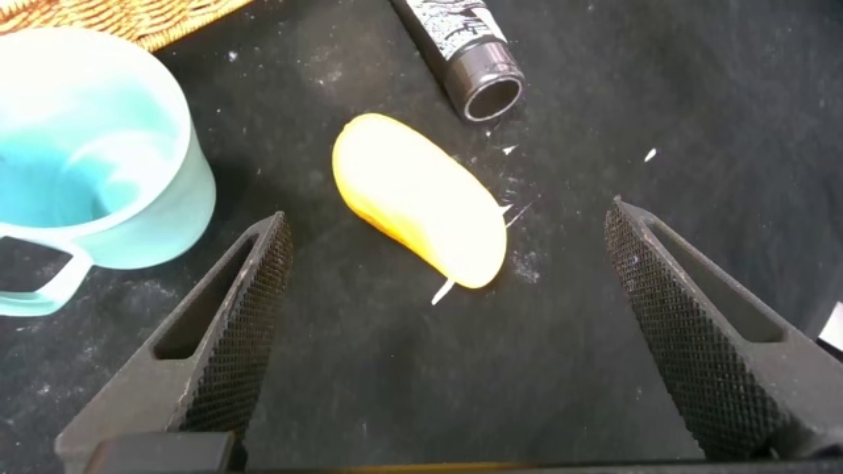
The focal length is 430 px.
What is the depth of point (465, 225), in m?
0.236
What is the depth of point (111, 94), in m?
0.184
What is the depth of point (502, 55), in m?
0.269
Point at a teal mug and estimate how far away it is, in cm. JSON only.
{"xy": [91, 145], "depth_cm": 21.0}
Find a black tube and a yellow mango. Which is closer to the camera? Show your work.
Black tube: at (460, 48), depth ≈ 27.2 cm
Yellow mango: at (415, 198), depth ≈ 22.9 cm
Compare the depths: 22.9 < 27.2
Closer: yellow mango
